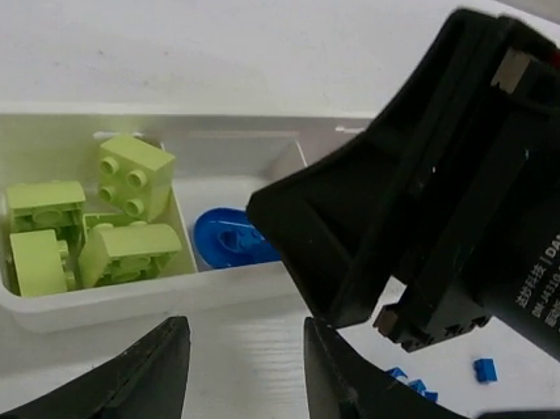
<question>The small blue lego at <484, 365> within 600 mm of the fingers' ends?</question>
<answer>yes</answer>
